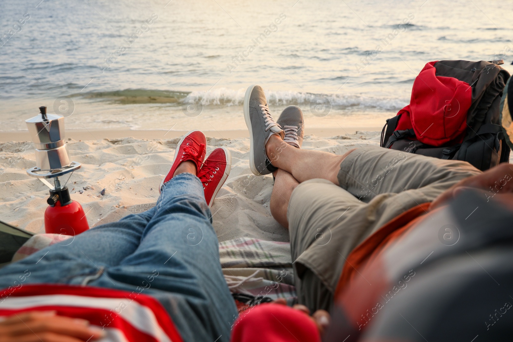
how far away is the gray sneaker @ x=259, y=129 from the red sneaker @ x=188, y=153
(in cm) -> 29.1 cm
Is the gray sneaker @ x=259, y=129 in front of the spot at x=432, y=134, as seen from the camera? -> no
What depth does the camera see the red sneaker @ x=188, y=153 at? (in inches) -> 45.1 in
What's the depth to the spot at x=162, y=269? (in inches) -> 20.6 in
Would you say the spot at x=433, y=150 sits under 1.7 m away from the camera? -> yes
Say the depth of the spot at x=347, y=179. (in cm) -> 85.0 cm
